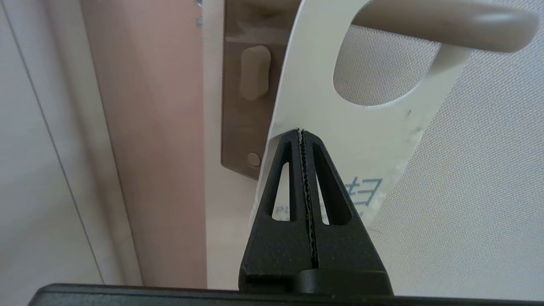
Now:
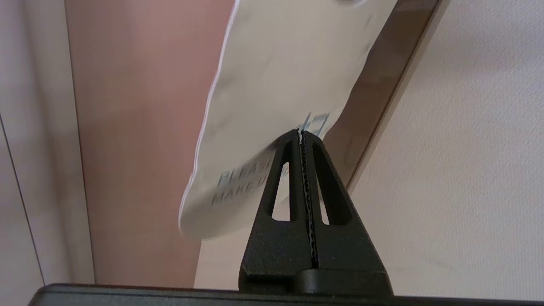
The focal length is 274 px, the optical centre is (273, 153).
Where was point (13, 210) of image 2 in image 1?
[69, 211]
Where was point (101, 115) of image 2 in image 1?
[127, 130]
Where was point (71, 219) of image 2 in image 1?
[113, 217]
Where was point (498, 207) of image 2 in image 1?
[398, 181]
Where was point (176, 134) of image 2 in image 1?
[184, 140]
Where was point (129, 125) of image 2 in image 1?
[149, 136]
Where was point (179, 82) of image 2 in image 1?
[181, 98]
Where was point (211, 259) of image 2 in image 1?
[216, 239]
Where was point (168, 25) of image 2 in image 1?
[166, 54]
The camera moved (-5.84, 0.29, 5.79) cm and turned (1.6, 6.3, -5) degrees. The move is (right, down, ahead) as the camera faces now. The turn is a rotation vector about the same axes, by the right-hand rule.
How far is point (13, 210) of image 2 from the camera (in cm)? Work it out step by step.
In image 1: (69, 211)
Lens distortion: small
Corrected for the turn = (69, 211) rotated by (-1.6, -6.3, 5) degrees = (11, 204)
Parallax in y = 204 - 210 = -6 px, too small to triangulate
Estimated depth ≈ 38.2 cm
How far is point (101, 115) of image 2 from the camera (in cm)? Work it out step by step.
In image 1: (127, 130)
Lens distortion: small
Corrected for the turn = (127, 130) rotated by (-1.6, -6.3, 5) degrees = (89, 122)
Parallax in x = 89 - 101 = -12 px
Pixels from centre = 89 - 273 = -184 px
Depth = (focal length × move right - pixels from centre × move ahead) / parallax = (274 × (-5.84) - (-184) × 5.79) / (-12) = (-1600.16 - (-1065.36)) / (-12) = -534.8 / (-12) = 44.6 cm
